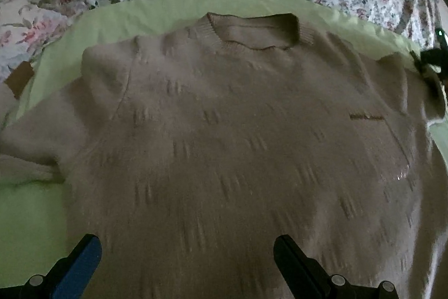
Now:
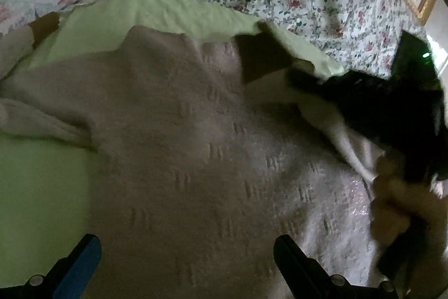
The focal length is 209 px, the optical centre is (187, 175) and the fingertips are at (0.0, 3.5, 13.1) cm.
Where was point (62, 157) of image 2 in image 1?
[47, 196]
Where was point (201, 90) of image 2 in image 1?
[160, 88]
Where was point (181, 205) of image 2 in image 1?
[144, 220]
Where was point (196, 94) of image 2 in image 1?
[155, 94]
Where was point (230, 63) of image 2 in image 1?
[196, 47]
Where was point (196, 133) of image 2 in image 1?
[157, 136]
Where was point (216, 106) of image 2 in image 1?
[178, 100]
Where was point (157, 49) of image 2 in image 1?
[108, 64]
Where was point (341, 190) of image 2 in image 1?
[362, 155]
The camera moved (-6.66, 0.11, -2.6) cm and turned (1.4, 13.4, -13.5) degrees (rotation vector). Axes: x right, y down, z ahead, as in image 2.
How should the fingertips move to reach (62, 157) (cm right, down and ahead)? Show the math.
In image 1: (47, 196)
Lens distortion: too large to triangulate
Depth by eye ~ 16.3 cm
Right of the camera ~ -11.2 cm
Down from the camera ~ -1.6 cm
Offset = (right, down, depth) - fingertips = (-11.2, -1.6, 16.3) - (0.0, 3.5, 13.1) = (-11.2, -5.1, 3.2) cm
Would closing now pinch that exact spot? no
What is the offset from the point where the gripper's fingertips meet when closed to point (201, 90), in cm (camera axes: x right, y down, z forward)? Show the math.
In image 1: (160, 88)
Lens distortion: small
Without the rotation = (160, 88) rotated by (-1.4, -13.4, 13.5) degrees = (131, 80)
Shift in x = 131 - 201 = -70 px
Pixels from centre = 131 - 187 = -56 px
Depth = (focal length * move right - pixels from centre * move ahead) / shift = (209 * (-6.66) - (-56) * (-2.6)) / (-70) = (-1391.94 - 145.6) / (-70) = -1537.54 / (-70) = 22.0 cm
Right of the camera ~ 1.6 cm
Down from the camera ~ -9.5 cm
Offset = (right, down, depth) - fingertips = (1.6, -9.5, 22.0) - (0.0, 3.5, 13.1) = (1.6, -13.0, 8.9) cm
Would closing now pinch that exact spot? no
